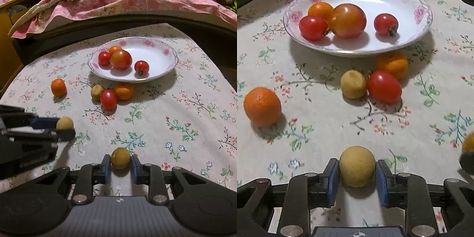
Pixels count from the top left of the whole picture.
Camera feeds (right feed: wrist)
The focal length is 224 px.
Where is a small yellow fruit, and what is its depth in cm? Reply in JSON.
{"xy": [353, 84], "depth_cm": 20.3}
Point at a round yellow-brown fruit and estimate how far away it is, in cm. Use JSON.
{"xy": [357, 166], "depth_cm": 14.5}
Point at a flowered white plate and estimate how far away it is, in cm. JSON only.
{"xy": [419, 31], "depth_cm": 23.6}
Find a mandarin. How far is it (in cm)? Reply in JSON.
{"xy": [393, 64], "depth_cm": 21.4}
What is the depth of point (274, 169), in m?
0.175
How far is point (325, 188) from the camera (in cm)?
10.6
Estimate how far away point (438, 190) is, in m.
0.095
